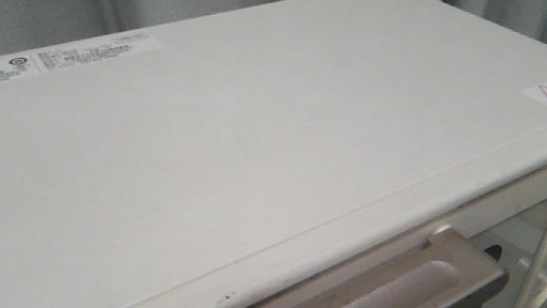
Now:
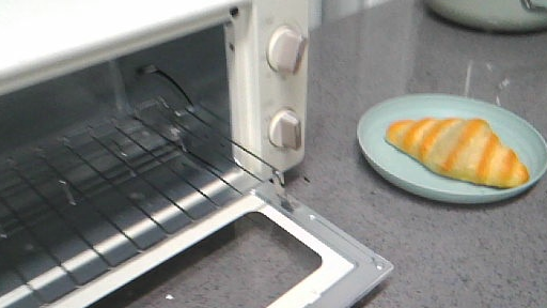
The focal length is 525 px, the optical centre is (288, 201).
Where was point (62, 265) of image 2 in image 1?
out of view
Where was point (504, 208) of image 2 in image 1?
out of view
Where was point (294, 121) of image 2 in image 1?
out of view
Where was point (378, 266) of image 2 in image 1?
out of view
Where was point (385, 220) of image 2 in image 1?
out of view
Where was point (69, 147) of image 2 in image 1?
hidden
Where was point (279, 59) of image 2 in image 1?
out of view
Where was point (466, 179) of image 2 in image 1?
out of view
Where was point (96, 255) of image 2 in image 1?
out of view
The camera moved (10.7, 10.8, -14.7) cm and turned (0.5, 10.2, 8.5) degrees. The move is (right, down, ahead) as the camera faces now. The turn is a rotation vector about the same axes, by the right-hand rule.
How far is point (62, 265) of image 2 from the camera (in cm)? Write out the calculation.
Match in image 1: out of view, so can't triangulate
Depth: about 39.3 cm
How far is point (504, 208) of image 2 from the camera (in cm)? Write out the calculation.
Match in image 1: out of view, so can't triangulate
Depth: about 52.1 cm
